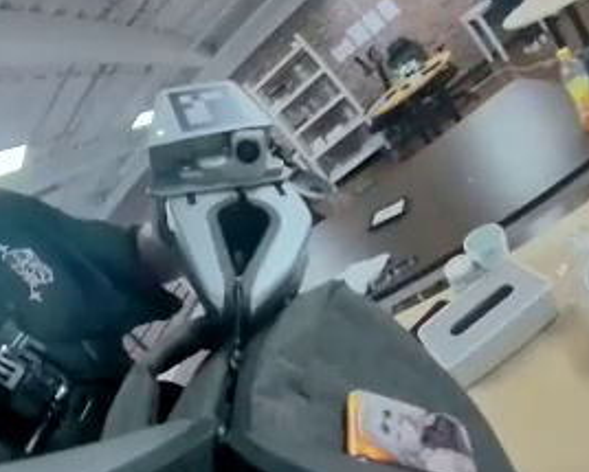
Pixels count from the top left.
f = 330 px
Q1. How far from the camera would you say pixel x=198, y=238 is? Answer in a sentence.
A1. The camera is 20.3 cm from pixel x=198, y=238.

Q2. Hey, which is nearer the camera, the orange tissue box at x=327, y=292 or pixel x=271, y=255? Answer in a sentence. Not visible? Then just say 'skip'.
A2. skip

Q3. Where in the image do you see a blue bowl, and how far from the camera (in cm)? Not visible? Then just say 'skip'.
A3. skip

